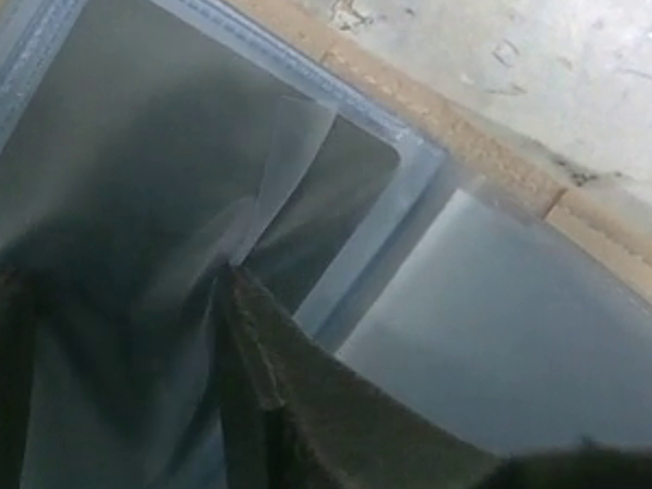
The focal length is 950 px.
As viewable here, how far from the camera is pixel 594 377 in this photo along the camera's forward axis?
171 mm

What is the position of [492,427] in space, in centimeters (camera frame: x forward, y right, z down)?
(17.2, 2.7, 3.1)

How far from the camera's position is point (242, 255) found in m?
0.16

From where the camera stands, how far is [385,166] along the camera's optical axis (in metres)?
0.16

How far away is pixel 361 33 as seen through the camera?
0.15 meters

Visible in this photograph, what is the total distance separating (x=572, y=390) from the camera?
0.17m

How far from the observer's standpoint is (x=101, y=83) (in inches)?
5.90

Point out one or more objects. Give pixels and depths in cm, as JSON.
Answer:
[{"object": "blue-grey pocket", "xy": [164, 120], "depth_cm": 15.2}]

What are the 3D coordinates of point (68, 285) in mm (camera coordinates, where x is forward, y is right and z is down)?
(160, -45, 7)

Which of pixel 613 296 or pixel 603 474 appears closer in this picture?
pixel 603 474

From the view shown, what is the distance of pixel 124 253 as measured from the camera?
15.9 cm

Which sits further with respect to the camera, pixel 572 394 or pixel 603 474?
pixel 572 394

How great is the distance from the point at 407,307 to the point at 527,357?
0.072 ft

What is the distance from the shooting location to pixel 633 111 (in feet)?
0.52

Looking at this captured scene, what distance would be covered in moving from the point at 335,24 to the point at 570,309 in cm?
6.2

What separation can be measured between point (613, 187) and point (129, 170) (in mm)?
79

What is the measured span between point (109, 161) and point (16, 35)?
0.03 metres
